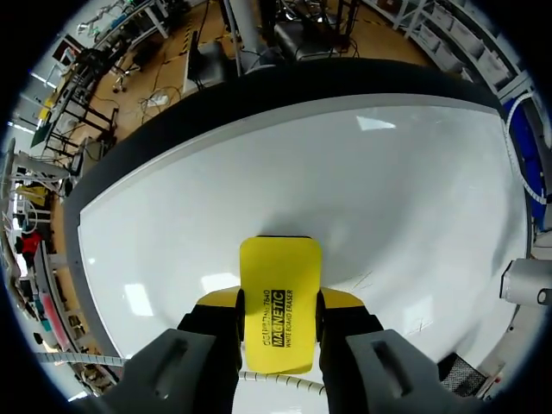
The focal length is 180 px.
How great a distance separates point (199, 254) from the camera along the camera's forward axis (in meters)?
0.139

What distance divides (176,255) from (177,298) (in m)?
0.044

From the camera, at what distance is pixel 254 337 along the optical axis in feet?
0.292

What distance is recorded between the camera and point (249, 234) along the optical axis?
136 millimetres

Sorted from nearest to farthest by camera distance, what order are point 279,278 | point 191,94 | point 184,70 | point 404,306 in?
1. point 279,278
2. point 404,306
3. point 191,94
4. point 184,70

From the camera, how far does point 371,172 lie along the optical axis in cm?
13.2

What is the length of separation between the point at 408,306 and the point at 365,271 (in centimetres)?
6.7

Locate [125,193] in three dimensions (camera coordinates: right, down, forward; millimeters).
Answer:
(-176, -20, 151)

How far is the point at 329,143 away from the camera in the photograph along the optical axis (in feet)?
0.445

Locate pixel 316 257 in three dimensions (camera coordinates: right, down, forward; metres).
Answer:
(0.019, 0.025, 0.096)

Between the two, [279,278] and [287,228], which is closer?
[279,278]

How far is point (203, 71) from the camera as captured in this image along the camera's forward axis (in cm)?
64.9

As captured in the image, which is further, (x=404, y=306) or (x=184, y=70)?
(x=184, y=70)

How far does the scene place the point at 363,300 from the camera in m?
0.126

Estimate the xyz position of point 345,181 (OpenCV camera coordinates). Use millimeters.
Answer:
(50, -23, 133)

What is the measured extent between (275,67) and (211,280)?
21.5 cm

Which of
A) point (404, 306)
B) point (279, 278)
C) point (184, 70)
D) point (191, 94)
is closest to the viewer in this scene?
point (279, 278)

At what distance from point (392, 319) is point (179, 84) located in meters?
1.676

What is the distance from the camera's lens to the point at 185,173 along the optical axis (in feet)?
0.474

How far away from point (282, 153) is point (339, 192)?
5.3 centimetres

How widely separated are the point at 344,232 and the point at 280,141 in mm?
87

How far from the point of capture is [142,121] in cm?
104.3

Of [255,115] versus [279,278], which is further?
[255,115]
